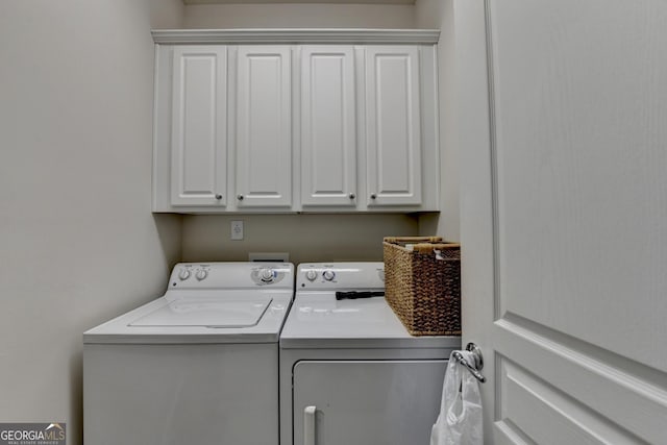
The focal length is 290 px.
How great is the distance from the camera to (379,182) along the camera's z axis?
1.60 m

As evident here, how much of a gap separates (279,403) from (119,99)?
144 centimetres

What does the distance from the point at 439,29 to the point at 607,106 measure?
146cm

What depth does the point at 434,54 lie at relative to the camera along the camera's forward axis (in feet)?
5.27

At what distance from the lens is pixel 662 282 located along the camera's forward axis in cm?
35

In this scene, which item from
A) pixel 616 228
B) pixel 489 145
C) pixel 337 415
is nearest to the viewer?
pixel 616 228

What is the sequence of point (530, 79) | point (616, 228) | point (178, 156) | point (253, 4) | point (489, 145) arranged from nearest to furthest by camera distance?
1. point (616, 228)
2. point (530, 79)
3. point (489, 145)
4. point (178, 156)
5. point (253, 4)

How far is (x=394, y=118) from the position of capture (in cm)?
160

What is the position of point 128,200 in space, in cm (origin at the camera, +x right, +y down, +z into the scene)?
(-97, -10, 135)

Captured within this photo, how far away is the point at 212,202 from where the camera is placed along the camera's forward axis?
1587 mm

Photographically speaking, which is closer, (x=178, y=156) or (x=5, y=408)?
(x=5, y=408)

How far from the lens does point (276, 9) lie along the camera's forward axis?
194 centimetres

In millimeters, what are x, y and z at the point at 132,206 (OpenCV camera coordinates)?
(-973, -76, 1386)

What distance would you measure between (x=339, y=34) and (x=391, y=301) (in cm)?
147

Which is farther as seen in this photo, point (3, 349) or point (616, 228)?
point (3, 349)

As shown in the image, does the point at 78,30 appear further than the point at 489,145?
Yes

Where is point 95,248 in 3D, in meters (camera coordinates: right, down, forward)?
(-0.94, 0.10, 1.13)

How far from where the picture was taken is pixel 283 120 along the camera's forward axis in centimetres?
160

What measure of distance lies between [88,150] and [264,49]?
3.36ft

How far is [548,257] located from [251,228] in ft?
5.50

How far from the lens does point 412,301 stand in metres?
1.01

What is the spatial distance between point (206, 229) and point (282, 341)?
1.21 m

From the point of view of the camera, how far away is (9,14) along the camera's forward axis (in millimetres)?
827
